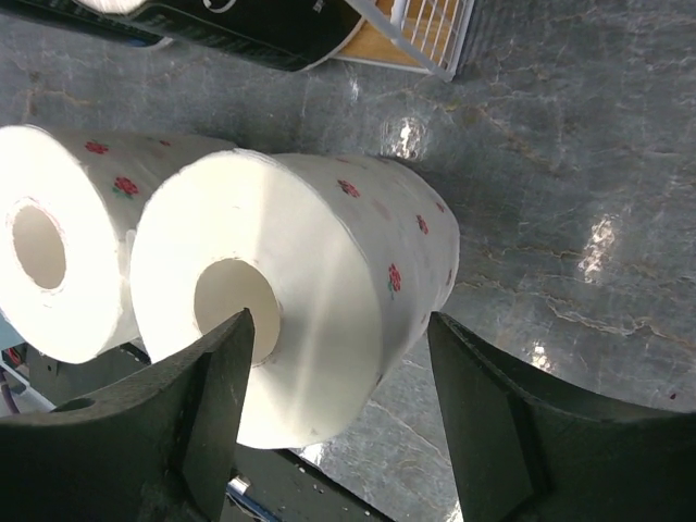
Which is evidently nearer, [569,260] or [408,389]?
[569,260]

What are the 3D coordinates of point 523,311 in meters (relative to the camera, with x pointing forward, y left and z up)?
(0.215, -0.090, -0.025)

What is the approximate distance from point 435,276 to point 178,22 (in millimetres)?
135

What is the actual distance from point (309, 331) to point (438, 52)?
0.471 feet

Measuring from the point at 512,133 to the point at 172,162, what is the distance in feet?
0.542

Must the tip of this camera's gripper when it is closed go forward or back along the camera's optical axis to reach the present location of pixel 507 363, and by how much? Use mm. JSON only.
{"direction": "back", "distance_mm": 54}

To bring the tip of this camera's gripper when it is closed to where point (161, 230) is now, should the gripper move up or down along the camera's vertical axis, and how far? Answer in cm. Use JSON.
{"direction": "up", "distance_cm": 3.2}

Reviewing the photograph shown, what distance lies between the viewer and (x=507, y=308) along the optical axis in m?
0.219

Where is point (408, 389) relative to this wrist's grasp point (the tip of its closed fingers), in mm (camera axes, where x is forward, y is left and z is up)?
(105, -39, -56)

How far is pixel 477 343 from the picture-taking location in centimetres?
11.1

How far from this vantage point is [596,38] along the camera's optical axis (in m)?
0.179

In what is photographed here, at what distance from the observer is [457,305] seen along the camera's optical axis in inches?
9.05

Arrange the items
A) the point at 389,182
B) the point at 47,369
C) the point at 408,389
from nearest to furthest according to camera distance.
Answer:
the point at 389,182, the point at 408,389, the point at 47,369

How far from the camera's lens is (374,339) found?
12.7 cm

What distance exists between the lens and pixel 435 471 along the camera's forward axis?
0.258m

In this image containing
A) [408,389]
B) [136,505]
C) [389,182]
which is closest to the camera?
[136,505]

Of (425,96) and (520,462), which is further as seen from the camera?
(425,96)

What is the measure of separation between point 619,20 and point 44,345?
29.8 cm

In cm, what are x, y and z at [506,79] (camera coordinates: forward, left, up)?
(19.7, -7.5, 8.5)

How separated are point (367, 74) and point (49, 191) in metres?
0.161

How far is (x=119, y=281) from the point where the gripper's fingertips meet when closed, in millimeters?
95

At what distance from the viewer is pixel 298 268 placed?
0.430 feet

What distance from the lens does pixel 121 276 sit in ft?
0.565

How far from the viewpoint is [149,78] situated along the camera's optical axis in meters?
0.292

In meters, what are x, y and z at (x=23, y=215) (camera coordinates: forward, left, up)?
(0.193, 0.148, 0.021)

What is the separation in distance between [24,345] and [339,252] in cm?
45.3
